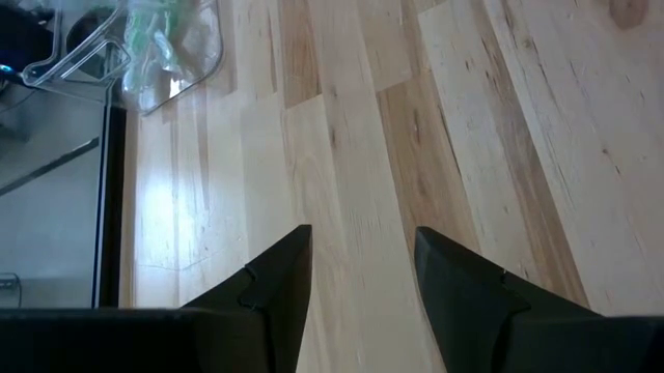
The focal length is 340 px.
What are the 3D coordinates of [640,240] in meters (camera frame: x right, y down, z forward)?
(0.153, 0.026, 0.166)

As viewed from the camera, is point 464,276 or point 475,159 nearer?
point 464,276

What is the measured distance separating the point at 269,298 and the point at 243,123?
0.910 feet

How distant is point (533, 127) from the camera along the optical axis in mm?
199

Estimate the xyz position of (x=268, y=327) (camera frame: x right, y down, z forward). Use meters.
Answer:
(-0.012, 0.025, 0.061)

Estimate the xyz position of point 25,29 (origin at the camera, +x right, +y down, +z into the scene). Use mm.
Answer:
(-2468, -1281, 2663)

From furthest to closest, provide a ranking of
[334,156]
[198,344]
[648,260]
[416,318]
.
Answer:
[334,156], [416,318], [648,260], [198,344]

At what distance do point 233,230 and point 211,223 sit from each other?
1.20 inches

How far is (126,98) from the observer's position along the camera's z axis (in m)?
0.39

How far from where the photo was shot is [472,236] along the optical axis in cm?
20.3

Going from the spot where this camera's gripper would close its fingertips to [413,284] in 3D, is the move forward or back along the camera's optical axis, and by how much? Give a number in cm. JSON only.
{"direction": "forward", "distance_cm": 10.5}

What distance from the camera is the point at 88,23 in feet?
1.43

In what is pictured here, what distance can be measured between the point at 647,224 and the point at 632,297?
37mm

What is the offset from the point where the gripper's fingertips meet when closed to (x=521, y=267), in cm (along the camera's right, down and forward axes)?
(9.5, 2.5, 7.8)

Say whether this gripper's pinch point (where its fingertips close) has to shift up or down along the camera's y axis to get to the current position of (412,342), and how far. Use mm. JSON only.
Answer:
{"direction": "down", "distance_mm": 76}

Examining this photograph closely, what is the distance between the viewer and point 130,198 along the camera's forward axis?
1.252 feet

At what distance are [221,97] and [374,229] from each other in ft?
0.70

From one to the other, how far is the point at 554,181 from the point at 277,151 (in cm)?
20.3

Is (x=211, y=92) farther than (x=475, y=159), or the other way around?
(x=211, y=92)

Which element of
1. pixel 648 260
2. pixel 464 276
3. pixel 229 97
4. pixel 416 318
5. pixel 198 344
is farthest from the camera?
pixel 229 97

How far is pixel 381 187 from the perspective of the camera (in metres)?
0.24

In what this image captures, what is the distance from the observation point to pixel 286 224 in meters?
0.27

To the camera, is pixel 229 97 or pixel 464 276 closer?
pixel 464 276

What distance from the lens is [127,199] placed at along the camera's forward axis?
38.5 cm

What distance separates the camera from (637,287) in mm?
163

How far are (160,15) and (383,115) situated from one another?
318mm

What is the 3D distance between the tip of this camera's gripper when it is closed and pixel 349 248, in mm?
133
